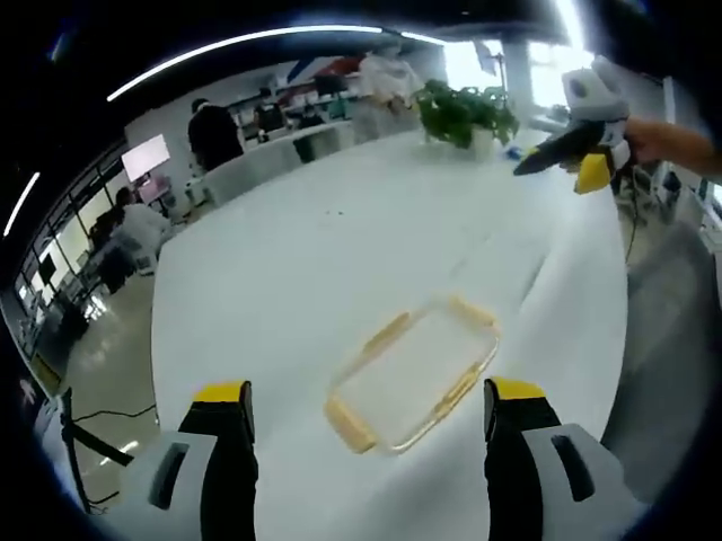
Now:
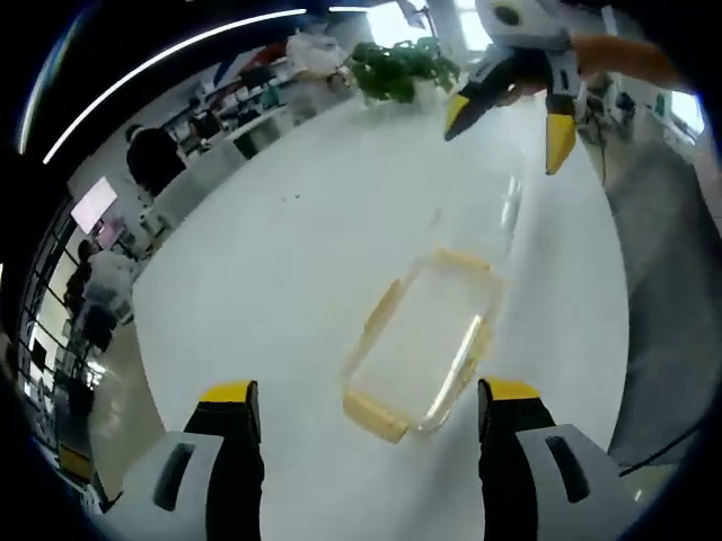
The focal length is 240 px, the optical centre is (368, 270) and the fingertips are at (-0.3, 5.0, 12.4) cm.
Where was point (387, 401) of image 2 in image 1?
[366, 415]
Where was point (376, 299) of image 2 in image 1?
[383, 324]
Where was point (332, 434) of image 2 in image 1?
[308, 430]
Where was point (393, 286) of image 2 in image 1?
[401, 317]
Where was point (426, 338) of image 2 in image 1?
[418, 370]
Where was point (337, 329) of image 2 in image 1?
[341, 342]
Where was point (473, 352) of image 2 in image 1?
[453, 393]
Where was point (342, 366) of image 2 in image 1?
[334, 375]
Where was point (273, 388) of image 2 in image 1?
[268, 379]
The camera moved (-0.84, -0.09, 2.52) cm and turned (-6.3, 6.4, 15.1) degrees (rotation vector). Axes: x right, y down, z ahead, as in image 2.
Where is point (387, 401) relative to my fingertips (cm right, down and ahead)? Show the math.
In image 1: (366, 415)
Lens distortion: too large to triangulate
Depth ≈ 19.1 cm
Right of the camera ≈ 1.7 cm
Down from the camera ≈ 11.7 cm
From the fingertips = (right, down, depth) - fingertips = (1.7, 11.7, 19.1) - (-0.3, 5.0, 12.4) = (2.0, 6.7, 6.7) cm
If I closed now, would that point be between the fingertips? no
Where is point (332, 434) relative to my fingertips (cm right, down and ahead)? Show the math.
In image 1: (308, 430)
Lens distortion: too large to triangulate
Depth ≈ 18.2 cm
Right of the camera ≈ -3.3 cm
Down from the camera ≈ 15.1 cm
From the fingertips = (right, down, depth) - fingertips = (-3.3, 15.1, 18.2) - (-0.3, 5.0, 12.4) = (-3.0, 10.1, 5.8) cm
If I closed now, would that point be between the fingertips? no
